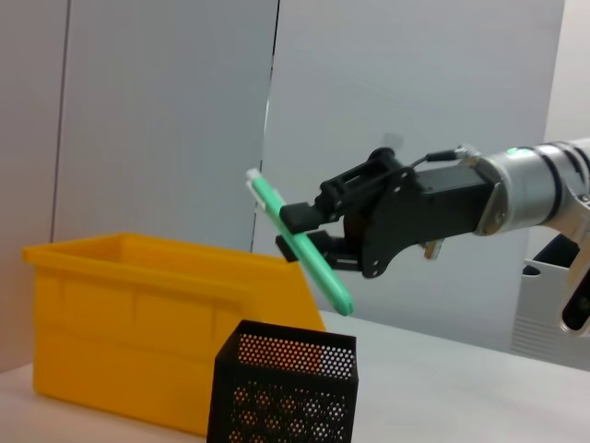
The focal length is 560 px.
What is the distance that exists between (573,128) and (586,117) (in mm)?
51

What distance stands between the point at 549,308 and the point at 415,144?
36.90 inches

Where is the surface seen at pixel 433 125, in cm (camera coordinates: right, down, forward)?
(20.9, -14.4, 81.6)

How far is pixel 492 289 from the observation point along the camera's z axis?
0.810 meters

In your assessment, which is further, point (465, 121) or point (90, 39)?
point (465, 121)

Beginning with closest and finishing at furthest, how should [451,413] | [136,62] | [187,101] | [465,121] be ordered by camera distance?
[451,413], [136,62], [187,101], [465,121]

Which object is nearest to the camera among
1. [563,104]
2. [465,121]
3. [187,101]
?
[187,101]

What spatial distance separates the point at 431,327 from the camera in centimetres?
83.6

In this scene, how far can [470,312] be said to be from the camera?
0.820 metres

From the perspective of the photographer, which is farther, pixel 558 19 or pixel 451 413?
pixel 558 19

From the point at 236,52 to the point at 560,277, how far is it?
1.127 metres

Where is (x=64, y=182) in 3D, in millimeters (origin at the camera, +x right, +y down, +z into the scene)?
(-208, -39, 525)

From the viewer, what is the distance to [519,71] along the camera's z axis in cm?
78.0

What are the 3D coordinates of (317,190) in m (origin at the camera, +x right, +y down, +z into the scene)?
(0.044, -0.052, 0.867)

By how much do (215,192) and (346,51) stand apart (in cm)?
29.2

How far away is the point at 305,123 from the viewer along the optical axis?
86.4 centimetres

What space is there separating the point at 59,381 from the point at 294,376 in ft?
0.840

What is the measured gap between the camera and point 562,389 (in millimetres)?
614

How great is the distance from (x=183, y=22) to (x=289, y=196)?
317 mm

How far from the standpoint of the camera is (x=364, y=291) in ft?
2.816

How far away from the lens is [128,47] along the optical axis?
0.578 m

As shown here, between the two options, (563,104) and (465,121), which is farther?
(563,104)

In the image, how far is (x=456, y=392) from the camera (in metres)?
0.565
